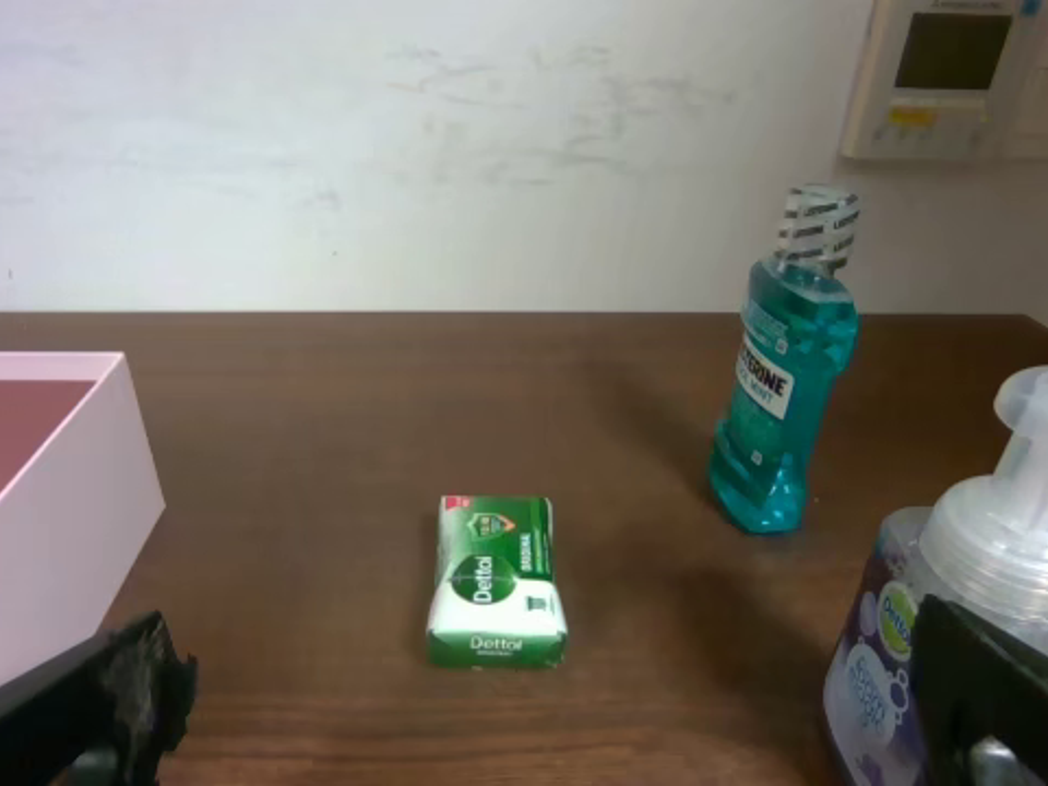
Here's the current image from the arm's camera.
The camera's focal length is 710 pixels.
Taking depth into account, the wall thermostat near (946, 57) and the teal mouthwash bottle near (800, 313) are 37.8 centimetres apart.
The wall thermostat has a depth from the camera of 55.1 centimetres.
In reality, the green soap packet is 4.9 centimetres wide.
